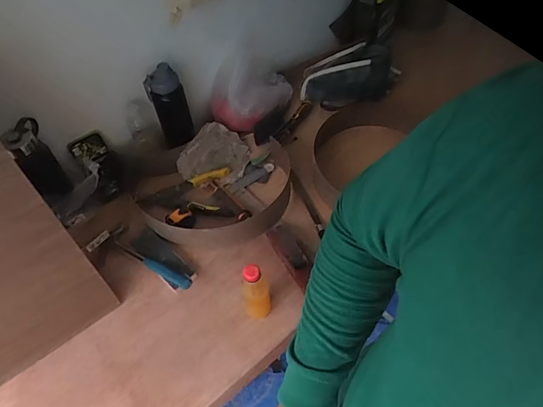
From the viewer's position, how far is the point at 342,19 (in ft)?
3.75

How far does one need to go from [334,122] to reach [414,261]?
827mm

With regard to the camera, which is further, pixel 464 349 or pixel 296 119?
pixel 296 119

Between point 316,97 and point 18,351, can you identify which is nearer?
point 18,351

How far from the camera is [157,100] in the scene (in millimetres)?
938

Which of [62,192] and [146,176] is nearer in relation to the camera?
[62,192]

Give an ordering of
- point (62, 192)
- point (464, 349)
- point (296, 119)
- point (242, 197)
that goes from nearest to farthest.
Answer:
point (464, 349) → point (62, 192) → point (242, 197) → point (296, 119)

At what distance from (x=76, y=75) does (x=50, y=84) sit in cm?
6.3

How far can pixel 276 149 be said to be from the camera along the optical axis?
103.7 cm

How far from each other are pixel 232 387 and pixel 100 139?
0.64 metres

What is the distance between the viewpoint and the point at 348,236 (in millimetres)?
435

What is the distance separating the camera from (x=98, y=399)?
29.67 inches

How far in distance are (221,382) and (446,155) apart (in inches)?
26.06

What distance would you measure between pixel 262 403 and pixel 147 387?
638mm

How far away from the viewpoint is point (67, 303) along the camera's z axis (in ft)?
2.56

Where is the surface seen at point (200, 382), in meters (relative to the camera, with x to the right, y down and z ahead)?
(-0.131, 0.331, 0.762)

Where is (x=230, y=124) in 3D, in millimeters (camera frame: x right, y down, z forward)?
(-110, -210, 1094)

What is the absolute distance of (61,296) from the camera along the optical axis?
0.77 meters

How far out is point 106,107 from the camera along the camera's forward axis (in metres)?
0.96

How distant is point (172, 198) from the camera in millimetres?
977

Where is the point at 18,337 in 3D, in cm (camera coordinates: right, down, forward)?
(-46.7, 24.7, 76.0)

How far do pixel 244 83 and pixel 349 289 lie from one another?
79.8 centimetres

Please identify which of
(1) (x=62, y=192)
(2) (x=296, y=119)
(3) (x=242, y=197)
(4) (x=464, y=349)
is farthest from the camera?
(2) (x=296, y=119)
